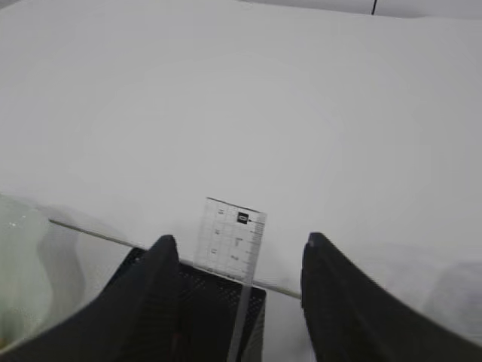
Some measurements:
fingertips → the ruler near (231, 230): 4.2 cm
